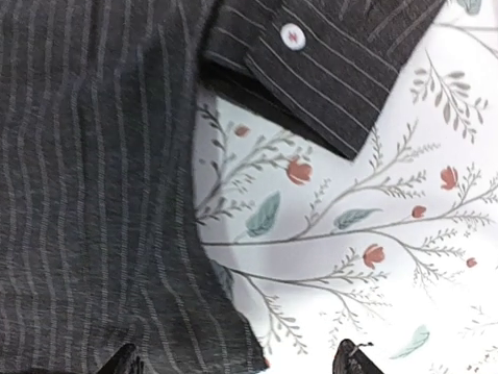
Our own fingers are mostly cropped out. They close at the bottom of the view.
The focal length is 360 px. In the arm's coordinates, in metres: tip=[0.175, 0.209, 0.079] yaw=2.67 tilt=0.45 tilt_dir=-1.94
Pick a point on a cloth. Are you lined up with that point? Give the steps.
Cloth: at (55, 50)
Where the gripper would land: (243, 288)
Gap right in the image ≈ -0.095 m
Gap up in the image ≈ 0.123 m
Image right, in the arm's axes = (cos(yaw), sin(yaw)) = (cos(2.67), sin(2.67)) = (-0.891, 0.454)
Image up, in the arm's axes = (-sin(yaw), cos(yaw)) = (-0.454, -0.891)
Move = gap right × image right + gap up × image up = -0.095 × (-0.891, 0.454) + 0.123 × (-0.454, -0.891) = (0.029, -0.153) m
New position = tip + move = (0.175, 0.209) + (0.029, -0.153) = (0.204, 0.056) m
Length of the move = √(0.029² + (-0.153)²) = 0.156 m
Lined up (within 0.02 m)? 0.156 ≥ 0.02, so no
